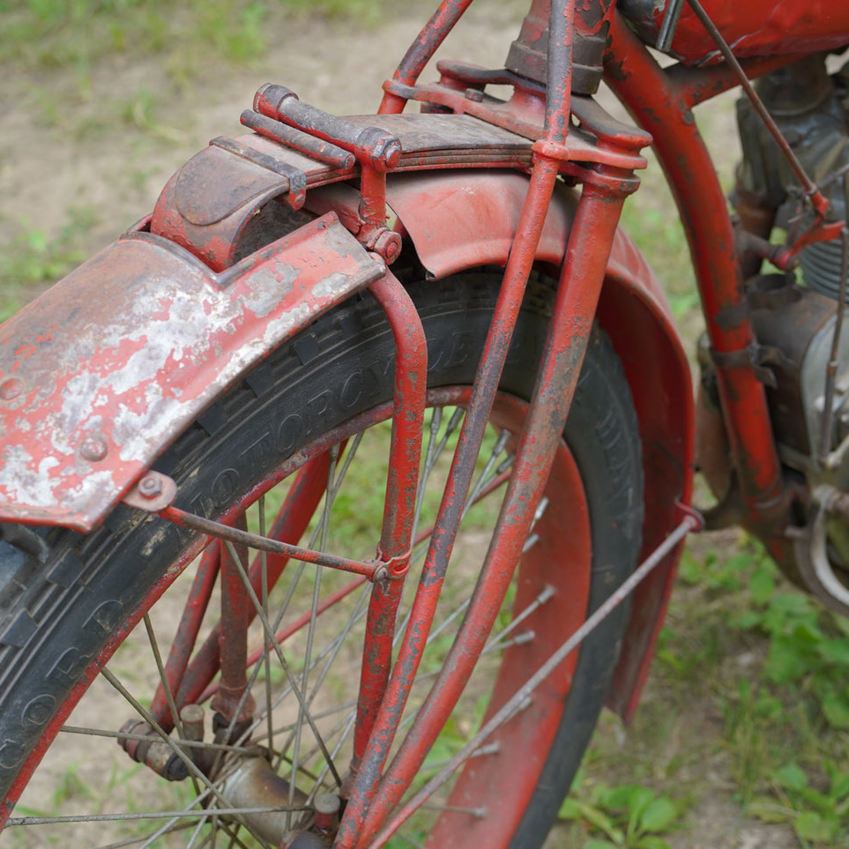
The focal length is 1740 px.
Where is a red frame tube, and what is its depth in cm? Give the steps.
Location: (709, 249)
Edges: (613, 11), (773, 536)
Apparent size = sqrt((773 - 613)**2 + (536 - 11)**2) = 549 px
Actual size ~ 42.1 cm
Distance from the camera = focal length * actual size / apparent size = 1740 * 42.1 / 549 = 133.4 cm
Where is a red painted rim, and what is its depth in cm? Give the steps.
Location: (517, 663)
Edges: (23, 765), (584, 612)
Apparent size = sqrt((584 - 23)**2 + (765 - 612)**2) = 581 px
Actual size ~ 48.2 cm
Distance from the camera = focal length * actual size / apparent size = 1740 * 48.2 / 581 = 144.4 cm
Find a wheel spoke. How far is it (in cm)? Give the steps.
Location: (291, 677)
Edges: (240, 570), (339, 784)
Apparent size = sqrt((339 - 240)**2 + (784 - 570)**2) = 236 px
Actual size ~ 16.9 cm
Distance from the camera = focal length * actual size / apparent size = 1740 * 16.9 / 236 = 124.6 cm
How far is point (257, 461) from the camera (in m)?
1.10
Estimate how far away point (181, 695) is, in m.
1.32
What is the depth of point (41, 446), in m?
1.00
